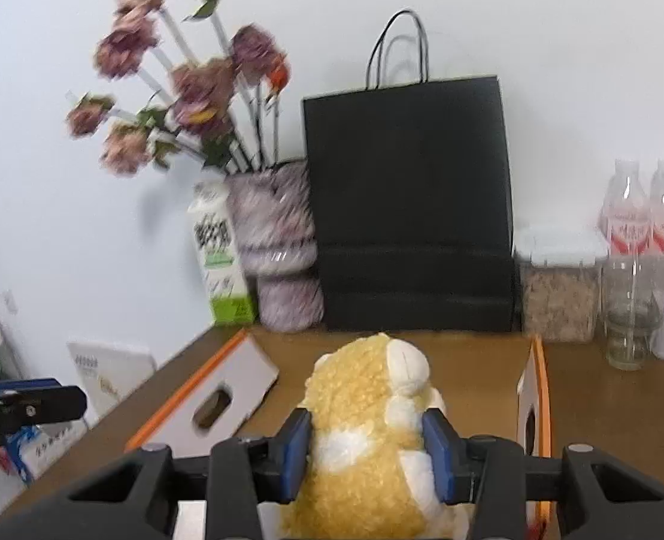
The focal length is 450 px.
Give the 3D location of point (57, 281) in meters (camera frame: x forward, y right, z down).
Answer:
(1.126, -0.805, 0.014)

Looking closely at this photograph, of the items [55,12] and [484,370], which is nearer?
[484,370]

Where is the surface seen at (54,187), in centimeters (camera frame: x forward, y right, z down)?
(99.3, -72.7, -23.2)

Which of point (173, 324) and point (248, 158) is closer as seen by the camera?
point (248, 158)

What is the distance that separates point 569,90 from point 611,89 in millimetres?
59

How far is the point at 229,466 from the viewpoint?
3.20 inches

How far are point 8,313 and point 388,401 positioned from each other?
178.2cm

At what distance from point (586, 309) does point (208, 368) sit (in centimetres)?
44.6

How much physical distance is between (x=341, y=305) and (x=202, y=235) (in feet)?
0.844

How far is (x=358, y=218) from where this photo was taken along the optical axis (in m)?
0.567

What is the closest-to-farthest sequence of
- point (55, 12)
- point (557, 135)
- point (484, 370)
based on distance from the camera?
1. point (484, 370)
2. point (557, 135)
3. point (55, 12)

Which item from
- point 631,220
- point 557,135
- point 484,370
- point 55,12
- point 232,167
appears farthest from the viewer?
point 55,12

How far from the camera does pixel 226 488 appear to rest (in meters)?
0.072

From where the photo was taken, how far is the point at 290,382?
0.525 m

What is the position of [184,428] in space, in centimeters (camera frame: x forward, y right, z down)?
(39.2, -14.4, 14.8)

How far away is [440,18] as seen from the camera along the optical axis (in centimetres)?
53.0

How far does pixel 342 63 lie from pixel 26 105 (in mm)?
928

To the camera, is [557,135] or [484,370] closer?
[484,370]

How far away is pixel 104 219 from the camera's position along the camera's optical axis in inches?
37.16

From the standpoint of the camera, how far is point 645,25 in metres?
0.411

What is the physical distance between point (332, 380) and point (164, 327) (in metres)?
0.930

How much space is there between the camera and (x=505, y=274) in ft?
1.647

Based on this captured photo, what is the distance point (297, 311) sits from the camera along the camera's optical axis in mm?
665
